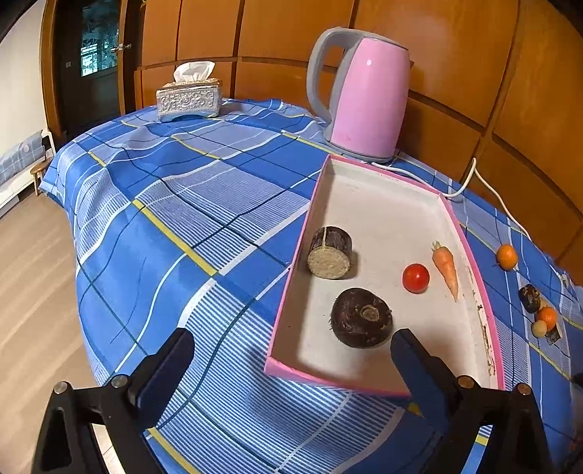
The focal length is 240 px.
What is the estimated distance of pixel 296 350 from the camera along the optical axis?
15.0 cm

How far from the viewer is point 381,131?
38.0cm

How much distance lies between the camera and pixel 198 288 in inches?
7.08

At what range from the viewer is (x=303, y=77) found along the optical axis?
0.588 m

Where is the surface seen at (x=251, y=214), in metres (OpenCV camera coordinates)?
(-0.043, -0.025, 0.256)

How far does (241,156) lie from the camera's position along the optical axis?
1.221ft

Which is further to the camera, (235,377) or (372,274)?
(372,274)

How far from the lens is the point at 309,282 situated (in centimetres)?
19.5

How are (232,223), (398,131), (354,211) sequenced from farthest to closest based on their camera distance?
(398,131)
(354,211)
(232,223)

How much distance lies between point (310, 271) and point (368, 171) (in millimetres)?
208

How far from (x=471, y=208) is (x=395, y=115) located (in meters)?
0.241

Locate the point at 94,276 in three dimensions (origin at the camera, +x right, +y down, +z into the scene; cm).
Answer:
(-22.9, 3.9, 20.7)

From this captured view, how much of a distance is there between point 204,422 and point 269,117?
0.613 m

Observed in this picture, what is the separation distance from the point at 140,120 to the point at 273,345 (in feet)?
2.348

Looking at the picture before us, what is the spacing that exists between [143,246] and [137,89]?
142.5 cm

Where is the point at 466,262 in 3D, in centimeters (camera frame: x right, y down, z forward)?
(19.7, 2.4, 21.8)

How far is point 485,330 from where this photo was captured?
0.505 feet

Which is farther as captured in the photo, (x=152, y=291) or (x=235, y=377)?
(x=152, y=291)

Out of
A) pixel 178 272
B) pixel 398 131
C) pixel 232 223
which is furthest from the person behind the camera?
pixel 398 131

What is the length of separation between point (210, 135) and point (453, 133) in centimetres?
54.3

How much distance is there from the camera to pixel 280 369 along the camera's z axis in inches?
4.54

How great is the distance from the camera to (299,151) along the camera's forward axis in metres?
0.405

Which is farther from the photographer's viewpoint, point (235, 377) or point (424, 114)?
point (424, 114)
